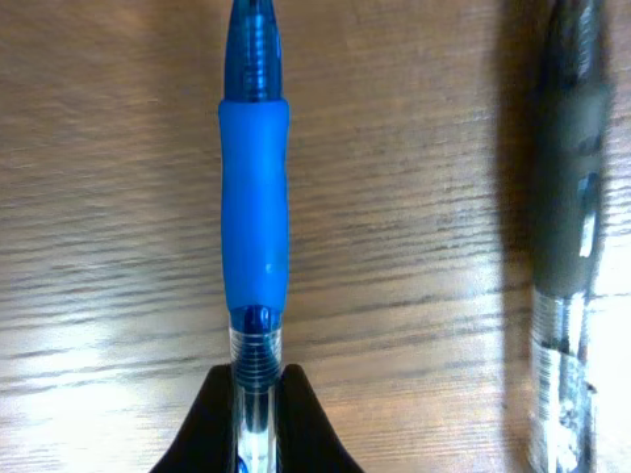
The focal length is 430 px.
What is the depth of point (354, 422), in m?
0.112
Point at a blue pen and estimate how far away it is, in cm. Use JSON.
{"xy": [253, 107], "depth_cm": 7.0}
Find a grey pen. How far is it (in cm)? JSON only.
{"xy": [573, 87], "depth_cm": 7.0}
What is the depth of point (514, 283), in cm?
9.4
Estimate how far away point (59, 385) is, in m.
0.109
